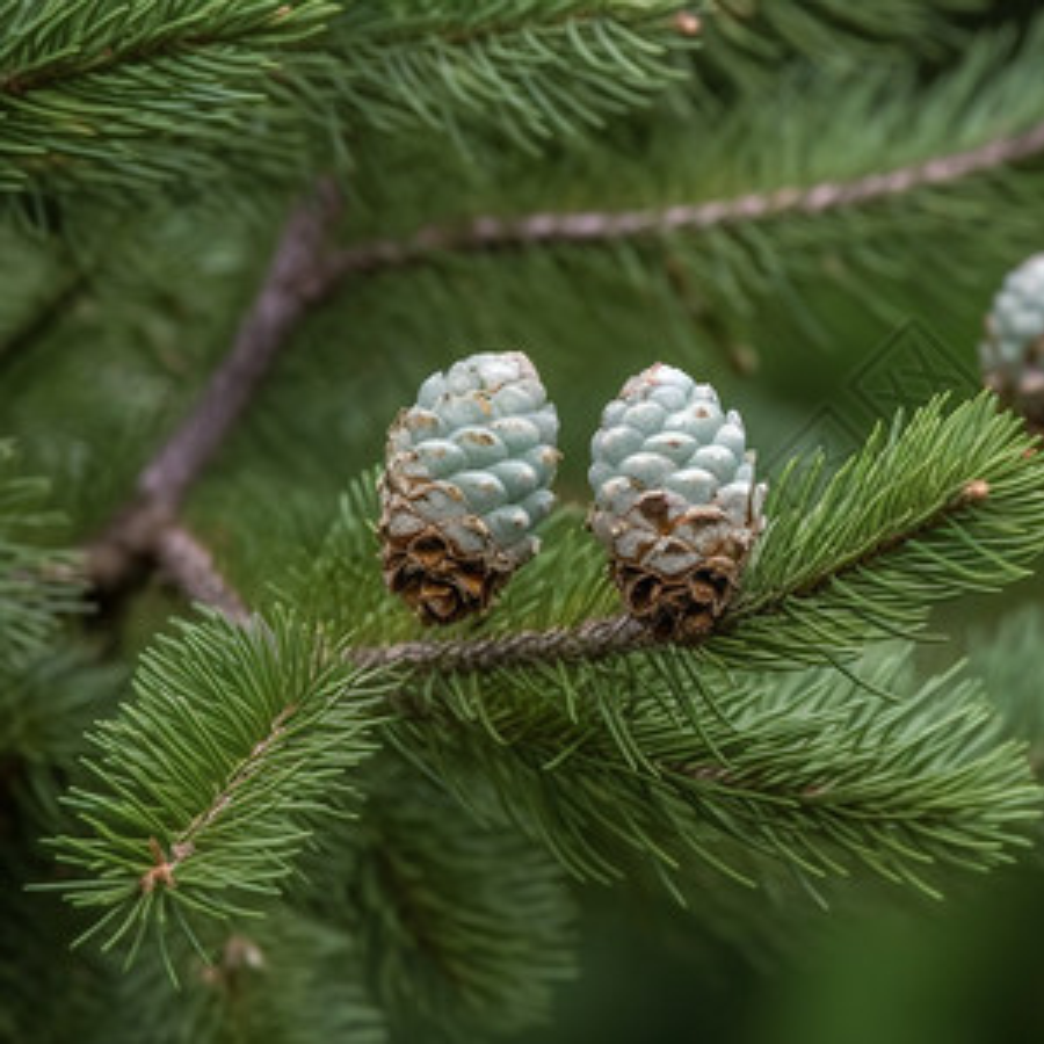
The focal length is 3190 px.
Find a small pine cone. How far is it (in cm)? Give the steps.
Position in the image: (673, 502)
Opposite edges: (659, 363), (687, 638)
Size in the image = sqrt((687 - 659)^2 + (638 - 363)^2) = 276 px
True size: about 4.4 cm
Depth = focal length * true size / size in the image = 3190 * 4.4 / 276 = 50.9 cm
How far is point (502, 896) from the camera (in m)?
0.65
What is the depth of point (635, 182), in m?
0.71
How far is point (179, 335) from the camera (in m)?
0.75
